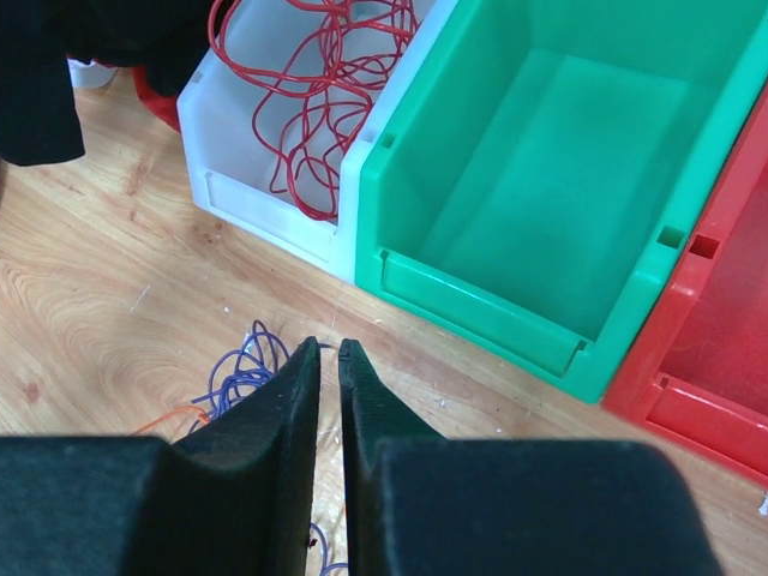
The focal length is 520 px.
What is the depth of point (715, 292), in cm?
22.5
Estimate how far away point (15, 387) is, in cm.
36.5
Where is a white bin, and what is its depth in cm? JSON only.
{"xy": [232, 165], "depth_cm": 30.7}
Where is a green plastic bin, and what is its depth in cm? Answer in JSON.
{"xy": [546, 159], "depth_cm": 27.1}
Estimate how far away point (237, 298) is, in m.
0.318
